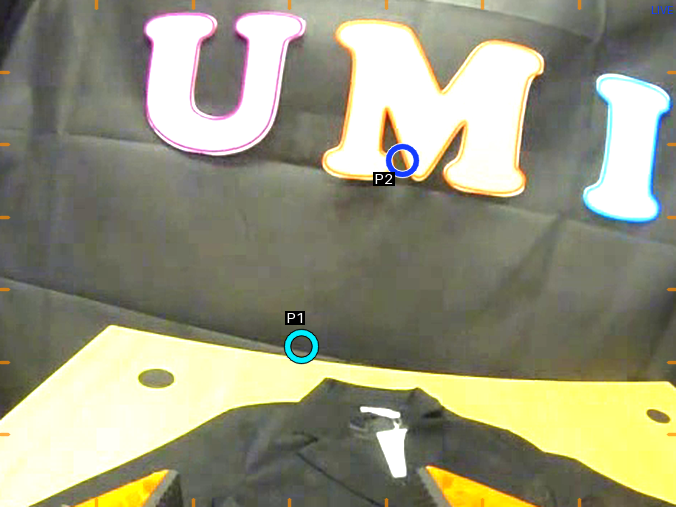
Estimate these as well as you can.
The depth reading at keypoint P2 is 70.9 cm.
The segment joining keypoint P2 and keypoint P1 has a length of 39.6 cm.
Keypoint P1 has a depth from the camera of 77.9 cm.
